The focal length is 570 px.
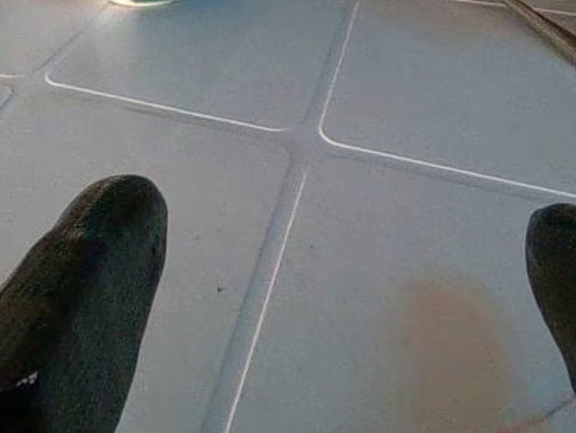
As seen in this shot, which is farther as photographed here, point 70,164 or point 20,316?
point 70,164

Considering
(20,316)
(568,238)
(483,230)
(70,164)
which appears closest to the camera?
(20,316)

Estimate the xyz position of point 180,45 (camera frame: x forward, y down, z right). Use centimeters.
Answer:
(21.5, -6.7, -4.2)

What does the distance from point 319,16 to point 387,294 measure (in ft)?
0.452

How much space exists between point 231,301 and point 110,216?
2.10 inches

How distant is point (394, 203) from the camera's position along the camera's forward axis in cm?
14.7

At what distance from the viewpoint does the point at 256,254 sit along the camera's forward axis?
140mm

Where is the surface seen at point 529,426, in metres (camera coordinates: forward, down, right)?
(0.106, 0.039, 0.045)

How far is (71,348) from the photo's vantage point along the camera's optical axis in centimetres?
6.7

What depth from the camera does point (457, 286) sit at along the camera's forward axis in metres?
0.128

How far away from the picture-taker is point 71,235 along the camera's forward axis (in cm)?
7.7

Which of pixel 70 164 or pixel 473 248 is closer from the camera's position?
pixel 473 248

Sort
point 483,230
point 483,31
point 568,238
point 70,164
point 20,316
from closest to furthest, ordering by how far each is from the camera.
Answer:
point 20,316, point 568,238, point 483,230, point 70,164, point 483,31

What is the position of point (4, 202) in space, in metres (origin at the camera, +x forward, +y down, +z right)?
(0.161, -0.004, -0.080)

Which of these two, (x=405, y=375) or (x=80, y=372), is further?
(x=405, y=375)

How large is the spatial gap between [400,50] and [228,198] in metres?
0.091

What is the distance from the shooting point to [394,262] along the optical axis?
13.4 cm

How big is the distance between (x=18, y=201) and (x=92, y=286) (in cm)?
10.4

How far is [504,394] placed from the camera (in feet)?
0.362

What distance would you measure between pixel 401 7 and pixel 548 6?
5.8 cm

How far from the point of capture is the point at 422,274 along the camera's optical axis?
0.131 metres

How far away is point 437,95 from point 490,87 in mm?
18

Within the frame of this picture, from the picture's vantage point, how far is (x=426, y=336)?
120mm
